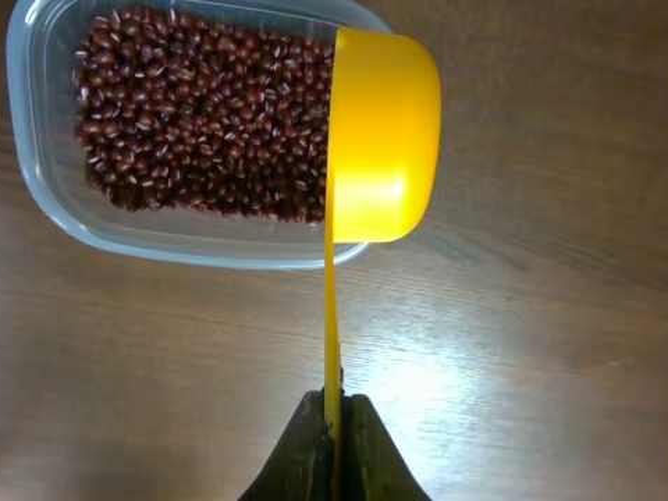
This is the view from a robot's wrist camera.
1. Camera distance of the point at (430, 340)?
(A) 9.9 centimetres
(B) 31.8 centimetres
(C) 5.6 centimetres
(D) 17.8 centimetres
B
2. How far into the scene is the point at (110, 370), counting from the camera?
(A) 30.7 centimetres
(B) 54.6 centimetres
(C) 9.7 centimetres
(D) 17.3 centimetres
A
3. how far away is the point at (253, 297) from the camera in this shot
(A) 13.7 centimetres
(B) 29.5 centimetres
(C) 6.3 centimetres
B
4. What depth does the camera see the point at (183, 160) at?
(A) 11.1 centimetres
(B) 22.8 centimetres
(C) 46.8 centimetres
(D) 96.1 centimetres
B
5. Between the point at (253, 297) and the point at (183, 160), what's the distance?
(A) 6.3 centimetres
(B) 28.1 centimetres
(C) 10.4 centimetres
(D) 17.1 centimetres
C
